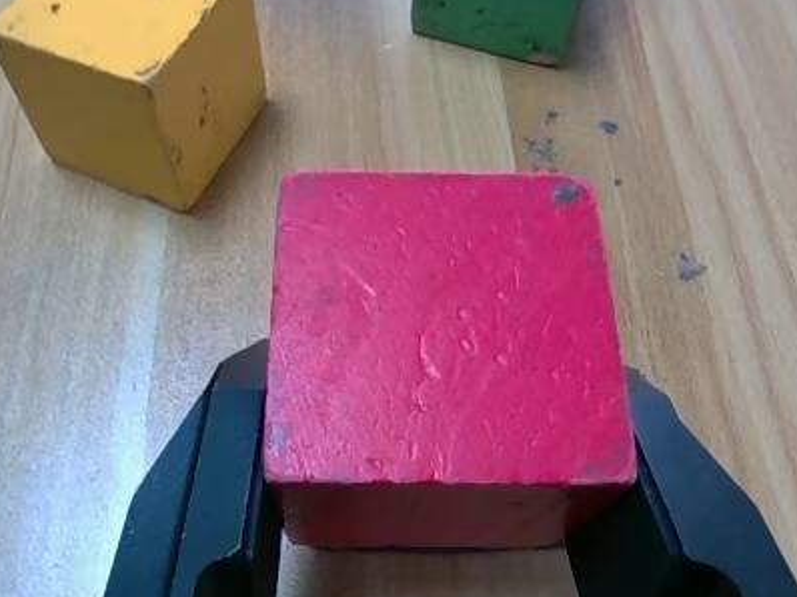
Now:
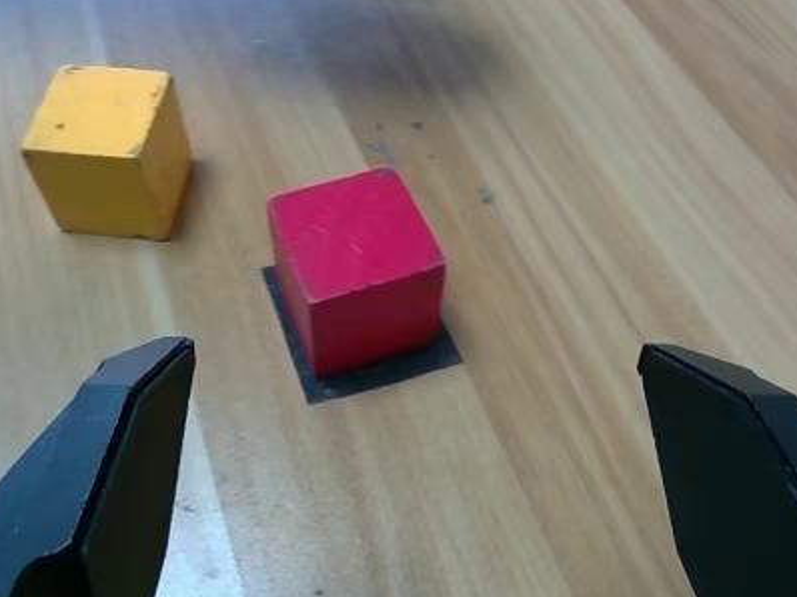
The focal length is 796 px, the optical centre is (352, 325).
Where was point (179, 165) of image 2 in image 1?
[241, 103]
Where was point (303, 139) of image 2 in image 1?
[433, 107]
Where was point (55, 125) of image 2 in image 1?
[47, 4]
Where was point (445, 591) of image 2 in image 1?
out of view
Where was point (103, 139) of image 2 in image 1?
[110, 42]
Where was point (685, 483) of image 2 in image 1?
on the gripper
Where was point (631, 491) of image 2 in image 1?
out of view
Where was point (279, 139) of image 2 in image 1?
[398, 99]
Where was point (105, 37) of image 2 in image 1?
out of view
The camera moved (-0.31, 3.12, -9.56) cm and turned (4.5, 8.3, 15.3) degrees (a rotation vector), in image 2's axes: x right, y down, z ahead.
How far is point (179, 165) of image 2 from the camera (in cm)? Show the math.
In image 1: (241, 103)
Lens distortion: small
With the camera's turn undone = (241, 103) rotated by (-4.5, -8.3, -15.3) degrees = (76, 215)
Parallax in x = 76 - 179 = -103 px
Pixels from centre = 76 - 352 = -276 px
Depth = (focal length · move right - pixels from centre · move ahead) / parallax = (796 · (-0.31) - (-276) · (-9.56)) / (-103) = (-246.76 - 2638.56) / (-103) = -2885.32 / (-103) = 28.0 cm
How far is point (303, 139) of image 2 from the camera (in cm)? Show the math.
In image 1: (433, 107)
Lens distortion: small
With the camera's turn undone = (433, 107) rotated by (-4.5, -8.3, -15.3) degrees = (267, 174)
Parallax in x = 267 - 303 = -36 px
Pixels from centre = 267 - 352 = -85 px
Depth = (focal length · move right - pixels from centre · move ahead) / parallax = (796 · (-0.31) - (-85) · (-9.56)) / (-36) = (-246.76 - 812.6) / (-36) = -1059.36 / (-36) = 29.4 cm
